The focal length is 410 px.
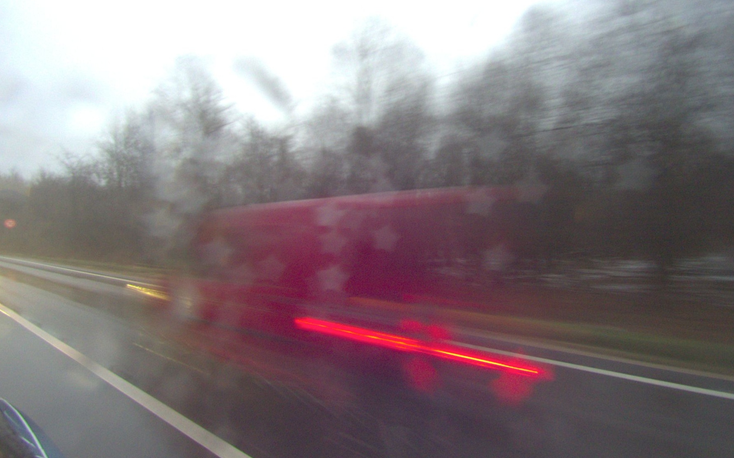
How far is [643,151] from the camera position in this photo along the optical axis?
11606mm

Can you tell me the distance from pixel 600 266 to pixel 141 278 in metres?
15.9

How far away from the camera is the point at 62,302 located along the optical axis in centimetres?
910

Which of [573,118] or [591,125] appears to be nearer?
[573,118]

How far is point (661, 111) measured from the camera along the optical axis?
940 cm

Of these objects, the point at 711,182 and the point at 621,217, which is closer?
the point at 621,217

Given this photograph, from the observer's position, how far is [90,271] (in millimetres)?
17546

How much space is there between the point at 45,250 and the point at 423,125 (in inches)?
2184

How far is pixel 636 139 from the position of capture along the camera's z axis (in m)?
11.9

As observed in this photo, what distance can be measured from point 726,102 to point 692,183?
307 centimetres

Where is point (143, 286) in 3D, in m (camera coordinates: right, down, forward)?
(-6.65, 1.66, 12.11)

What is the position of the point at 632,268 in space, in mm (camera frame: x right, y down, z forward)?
(1196, 174, 1890)

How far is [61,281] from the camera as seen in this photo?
13591mm

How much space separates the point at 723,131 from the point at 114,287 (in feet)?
54.4

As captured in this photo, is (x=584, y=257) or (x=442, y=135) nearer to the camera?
(x=584, y=257)

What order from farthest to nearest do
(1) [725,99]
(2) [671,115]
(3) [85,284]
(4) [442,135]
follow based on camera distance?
1. (3) [85,284]
2. (2) [671,115]
3. (1) [725,99]
4. (4) [442,135]

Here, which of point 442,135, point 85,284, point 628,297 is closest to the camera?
point 628,297

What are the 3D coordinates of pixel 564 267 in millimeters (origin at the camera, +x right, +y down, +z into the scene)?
(959, 182, 2023)

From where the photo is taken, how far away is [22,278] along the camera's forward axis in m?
36.2

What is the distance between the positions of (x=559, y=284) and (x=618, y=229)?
1.17 feet

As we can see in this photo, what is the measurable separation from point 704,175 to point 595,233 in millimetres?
11502

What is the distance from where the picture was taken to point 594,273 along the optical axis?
1952 mm

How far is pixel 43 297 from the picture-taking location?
9.83 meters
